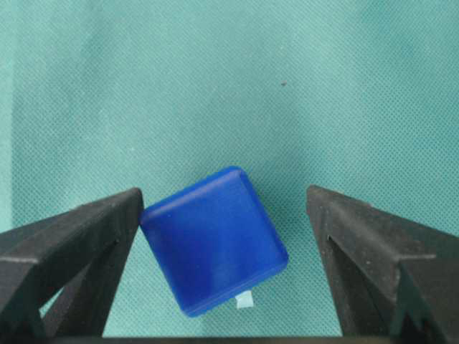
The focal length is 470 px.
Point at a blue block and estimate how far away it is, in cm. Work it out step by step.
Location: (211, 234)
Edge pixels: (187, 187), (240, 292)
Size in the image = √((240 − 187)² + (292 − 187)²) = 118 px
True size ≈ 3.7 cm
Depth = focal length × true size / size in the image = 470 × 3.7 / 118 = 14.7 cm
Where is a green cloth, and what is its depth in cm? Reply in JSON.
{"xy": [150, 96], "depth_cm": 19.2}
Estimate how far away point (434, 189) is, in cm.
19.3
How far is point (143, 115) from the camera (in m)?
0.192
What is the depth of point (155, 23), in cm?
19.3
